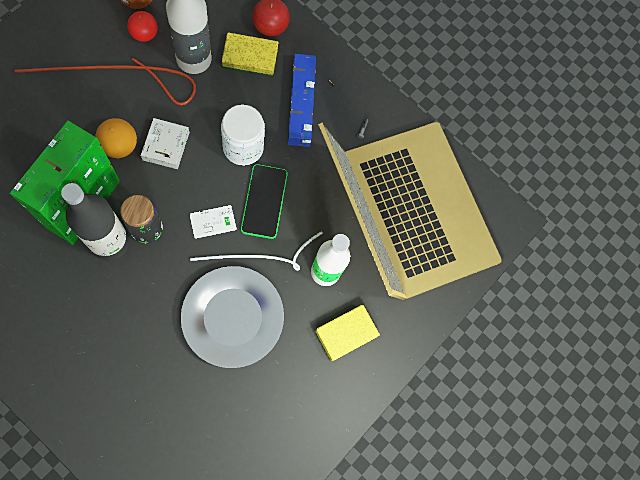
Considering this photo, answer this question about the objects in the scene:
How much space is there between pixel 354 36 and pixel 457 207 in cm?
123.0

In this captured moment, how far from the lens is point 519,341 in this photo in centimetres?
218.3

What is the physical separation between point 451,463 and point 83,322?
4.217ft

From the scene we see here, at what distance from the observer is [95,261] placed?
1.304 metres

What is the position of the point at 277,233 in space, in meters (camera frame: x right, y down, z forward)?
(-0.087, -0.013, 1.358)

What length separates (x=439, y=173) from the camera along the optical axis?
55.81 inches

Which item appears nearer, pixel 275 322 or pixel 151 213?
pixel 151 213

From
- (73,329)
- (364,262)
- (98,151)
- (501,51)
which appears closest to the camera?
(98,151)

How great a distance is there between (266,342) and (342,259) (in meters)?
0.242

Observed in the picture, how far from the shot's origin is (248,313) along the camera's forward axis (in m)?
1.305

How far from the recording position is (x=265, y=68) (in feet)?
4.667

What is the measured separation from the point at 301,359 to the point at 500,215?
1.727 ft

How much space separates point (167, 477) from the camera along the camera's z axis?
1.215 meters

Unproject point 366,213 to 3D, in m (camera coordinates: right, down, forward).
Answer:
(0.090, -0.051, 1.278)

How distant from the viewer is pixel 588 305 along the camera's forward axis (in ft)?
7.352

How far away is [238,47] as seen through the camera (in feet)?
4.687

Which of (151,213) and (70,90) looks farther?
(70,90)
